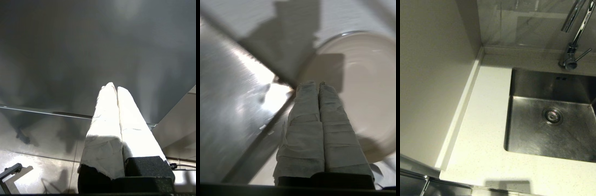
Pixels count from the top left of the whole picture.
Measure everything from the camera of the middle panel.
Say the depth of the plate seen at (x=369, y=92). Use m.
0.290 metres
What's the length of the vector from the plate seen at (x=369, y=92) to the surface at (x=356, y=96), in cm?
2.2 centimetres
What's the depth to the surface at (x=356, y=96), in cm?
29.2 centimetres
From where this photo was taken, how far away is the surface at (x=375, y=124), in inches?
11.6 inches
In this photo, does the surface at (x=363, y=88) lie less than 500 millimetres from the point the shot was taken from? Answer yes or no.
Yes
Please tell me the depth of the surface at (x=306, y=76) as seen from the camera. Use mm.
283 millimetres
